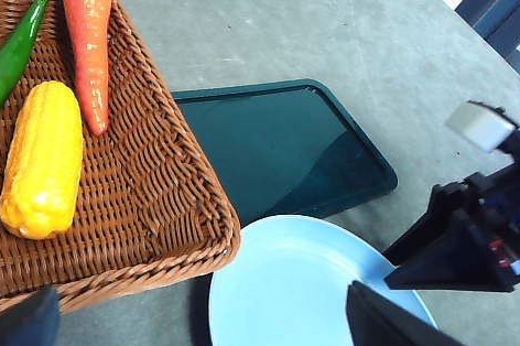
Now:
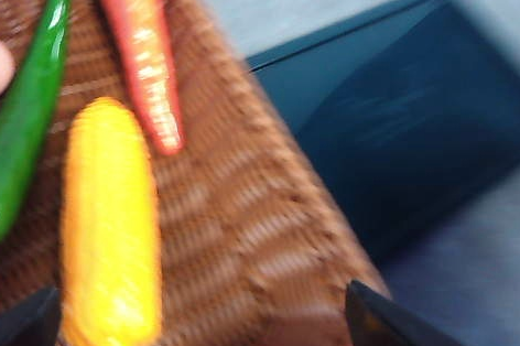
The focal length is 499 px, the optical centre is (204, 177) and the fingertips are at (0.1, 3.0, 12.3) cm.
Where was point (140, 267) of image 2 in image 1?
[66, 175]
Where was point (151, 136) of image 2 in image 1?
[86, 117]
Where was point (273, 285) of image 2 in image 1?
[160, 228]
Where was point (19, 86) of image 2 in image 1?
out of view
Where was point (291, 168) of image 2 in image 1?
[184, 140]
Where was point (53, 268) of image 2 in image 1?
out of view
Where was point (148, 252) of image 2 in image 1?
[73, 168]
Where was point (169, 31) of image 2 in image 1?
[110, 52]
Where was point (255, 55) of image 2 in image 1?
[175, 92]
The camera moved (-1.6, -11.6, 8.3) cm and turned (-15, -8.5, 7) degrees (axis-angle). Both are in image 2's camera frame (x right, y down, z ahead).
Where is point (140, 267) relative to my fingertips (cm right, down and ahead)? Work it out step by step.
Match in image 1: (66, 175)
Lens distortion: small
Corrected for the turn = (66, 175) rotated by (15, 8.5, -7) degrees = (133, 56)
Parallax in y = 56 − 267 = -211 px
Pixels from centre = 56 − 177 = -121 px
Depth = (focal length × move down − pixels from centre × move ahead) ÷ parallax = (499 × (-11.6) − (-121) × 8.3) ÷ (-211) = (-5788.4 − (-1004.3)) ÷ (-211) = -4784.1 ÷ (-211) = 22.7 cm
Right of the camera = (x − centre x) × depth ÷ focal length = (140 − 204) × 22.7 ÷ 499 = -2.9 cm
Down from the camera = (y − centre y) × depth ÷ focal length = (267 − 177) × 22.7 ÷ 499 = 4.1 cm
Offset = (right, down, depth) − fingertips = (-2.9, 4.1, 22.7) − (0.1, 3.0, 12.3) = (-3.0, 1.1, 10.4) cm
Between the fingers? no
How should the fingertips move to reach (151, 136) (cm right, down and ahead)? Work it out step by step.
Match in image 1: (86, 117)
Lens distortion: small
Corrected for the turn = (86, 117) rotated by (15, 8.5, -7) degrees = (142, -8)
Parallax in y = -8 − 136 = -144 px
Pixels from centre = -8 − 177 = -185 px
Depth = (focal length × move down − pixels from centre × move ahead) ÷ parallax = (499 × (-11.6) − (-185) × 8.3) ÷ (-144) = (-5788.4 − (-1535.5)) ÷ (-144) = -4252.9 ÷ (-144) = 29.5 cm
Right of the camera = (x − centre x) × depth ÷ focal length = (151 − 204) × 29.5 ÷ 499 = -3.1 cm
Down from the camera = (y − centre y) × depth ÷ focal length = (136 − 177) × 29.5 ÷ 499 = -2.4 cm
Offset = (right, down, depth) − fingertips = (-3.1, -2.4, 29.5) − (0.1, 3.0, 12.3) = (-3.2, -5.4, 17.2) cm
Between the fingers? no
